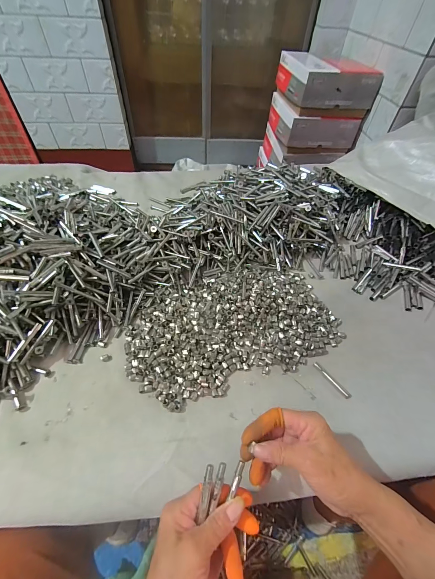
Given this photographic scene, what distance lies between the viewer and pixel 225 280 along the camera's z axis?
545 millimetres

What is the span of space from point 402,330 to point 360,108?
3.198 feet

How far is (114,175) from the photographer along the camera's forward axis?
0.782 metres

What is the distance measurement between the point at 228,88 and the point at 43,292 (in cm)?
147.0

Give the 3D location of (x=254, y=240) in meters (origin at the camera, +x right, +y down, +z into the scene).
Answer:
(0.082, -0.108, 0.562)

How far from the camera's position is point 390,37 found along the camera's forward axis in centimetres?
90.5

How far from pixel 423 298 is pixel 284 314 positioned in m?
0.283

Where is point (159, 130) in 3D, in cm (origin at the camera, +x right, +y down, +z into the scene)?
(-33.3, -91.0, 147.0)

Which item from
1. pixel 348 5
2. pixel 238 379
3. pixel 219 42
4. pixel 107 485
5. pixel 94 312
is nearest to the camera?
pixel 107 485

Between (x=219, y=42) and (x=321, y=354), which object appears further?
(x=219, y=42)

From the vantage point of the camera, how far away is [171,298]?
50.4cm

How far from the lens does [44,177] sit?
0.765 metres

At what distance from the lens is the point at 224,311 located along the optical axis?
480mm

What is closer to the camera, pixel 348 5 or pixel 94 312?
pixel 94 312

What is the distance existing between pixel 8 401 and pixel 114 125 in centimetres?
142.8

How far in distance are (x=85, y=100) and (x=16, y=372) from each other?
4.591 feet

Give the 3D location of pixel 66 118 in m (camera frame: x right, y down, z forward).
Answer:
(-0.764, -0.867, 1.302)

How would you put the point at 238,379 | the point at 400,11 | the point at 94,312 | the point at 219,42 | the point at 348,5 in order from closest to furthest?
the point at 238,379, the point at 94,312, the point at 400,11, the point at 348,5, the point at 219,42

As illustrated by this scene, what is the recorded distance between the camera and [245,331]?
18.28 inches

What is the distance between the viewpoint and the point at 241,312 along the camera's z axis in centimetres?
48.1

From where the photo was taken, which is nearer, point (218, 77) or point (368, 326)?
point (368, 326)

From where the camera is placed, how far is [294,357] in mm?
432

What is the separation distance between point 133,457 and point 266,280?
0.372m
